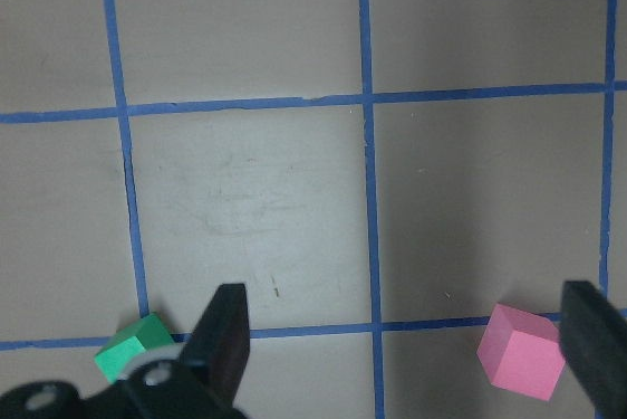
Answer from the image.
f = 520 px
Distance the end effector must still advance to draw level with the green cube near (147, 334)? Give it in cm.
30.9 cm
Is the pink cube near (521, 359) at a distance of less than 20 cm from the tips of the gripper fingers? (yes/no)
no
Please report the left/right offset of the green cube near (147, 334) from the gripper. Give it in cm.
23.1 cm to the left
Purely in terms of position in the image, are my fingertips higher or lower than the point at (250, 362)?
higher
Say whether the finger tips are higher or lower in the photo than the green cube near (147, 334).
higher
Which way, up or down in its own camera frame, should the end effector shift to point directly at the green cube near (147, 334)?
down
